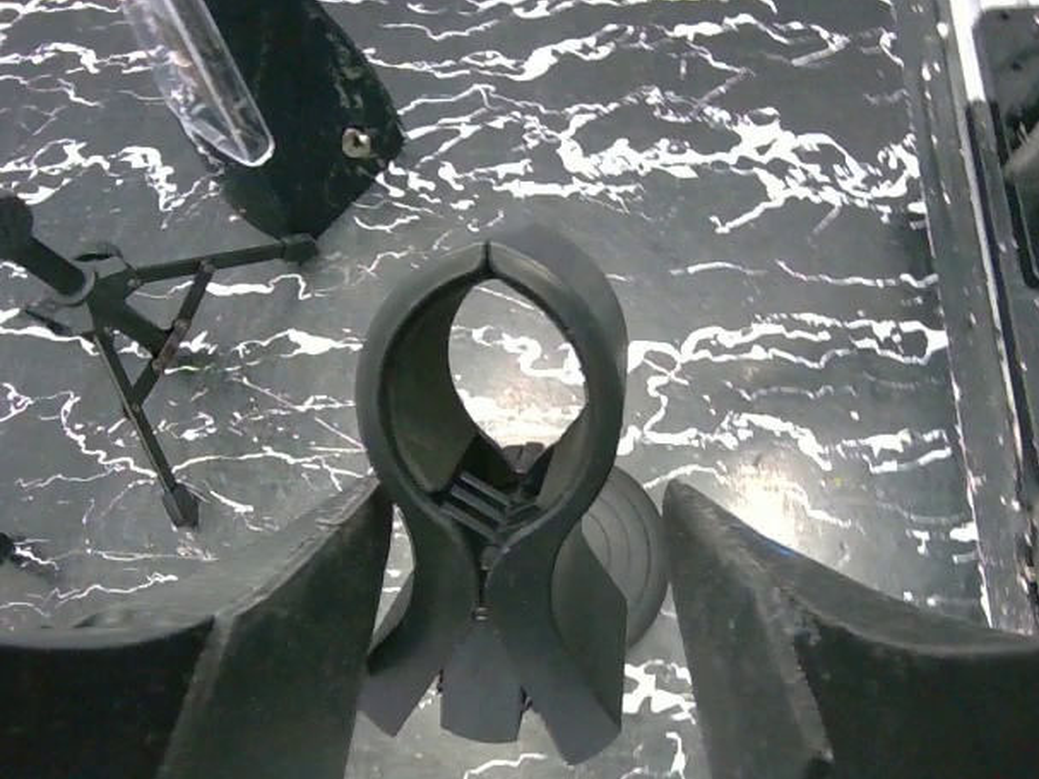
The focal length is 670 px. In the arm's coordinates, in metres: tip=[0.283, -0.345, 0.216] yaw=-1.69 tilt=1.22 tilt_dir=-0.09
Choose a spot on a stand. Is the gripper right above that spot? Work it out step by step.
Stand: at (89, 307)
Going straight down, the gripper lands at: (526, 496)
Error right in the picture ≈ -0.218 m
Error up in the picture ≈ 0.119 m
Picture right, in the arm's axes = (cos(yaw), sin(yaw)) = (cos(-1.69), sin(-1.69)) = (-0.119, -0.993)
Picture up, in the arm's axes = (-sin(yaw), cos(yaw)) = (0.993, -0.119)
Move = error right × picture right + error up × picture up = -0.218 × (-0.119, -0.993) + 0.119 × (0.993, -0.119) = (0.144, 0.202) m
Target = tip + move = (0.283, -0.345) + (0.144, 0.202) = (0.427, -0.143) m
Distance to move = √(0.144² + 0.202²) = 0.248 m
Lined up (within 0.02 m)? 0.248 ≥ 0.02, so no
